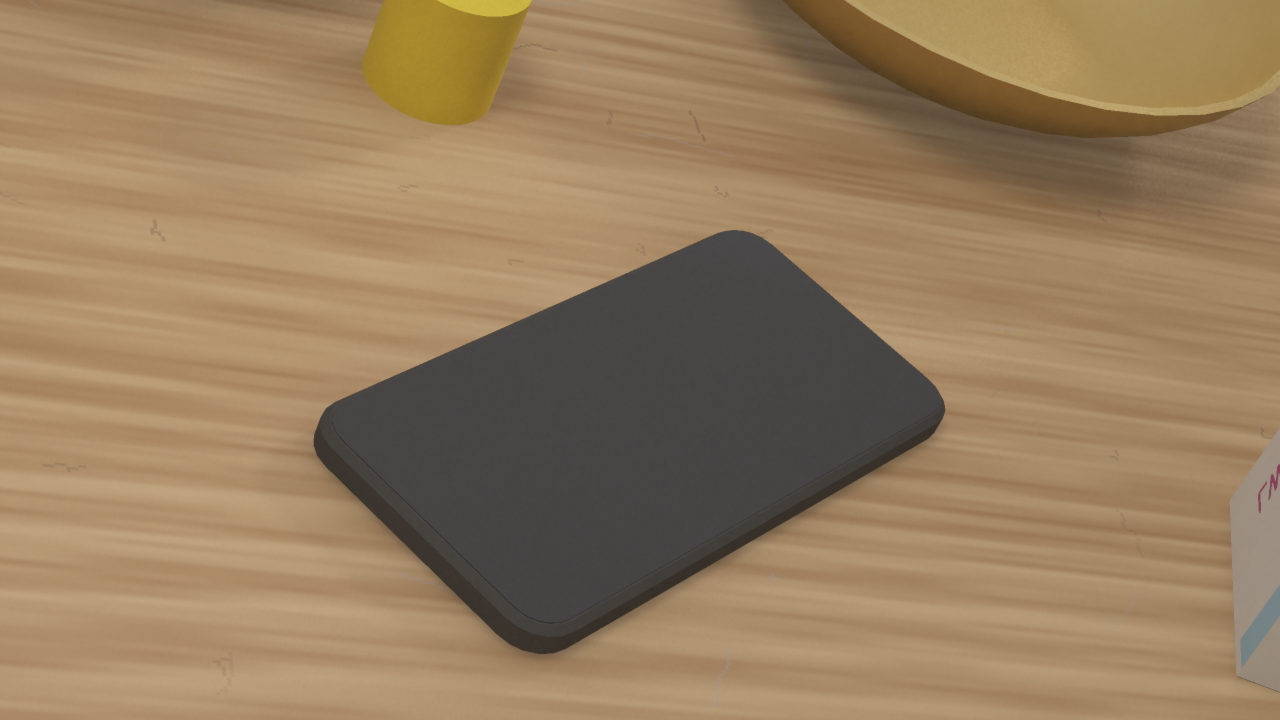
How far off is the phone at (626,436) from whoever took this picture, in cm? 56.8 cm
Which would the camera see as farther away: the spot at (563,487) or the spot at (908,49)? The spot at (908,49)
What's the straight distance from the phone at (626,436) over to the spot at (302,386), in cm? 6.7 cm
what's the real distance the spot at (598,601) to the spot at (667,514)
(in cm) 3.3 cm
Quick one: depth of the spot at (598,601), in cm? 52.9 cm
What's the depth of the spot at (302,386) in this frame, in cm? 55.7 cm
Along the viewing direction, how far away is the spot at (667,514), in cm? 55.4 cm
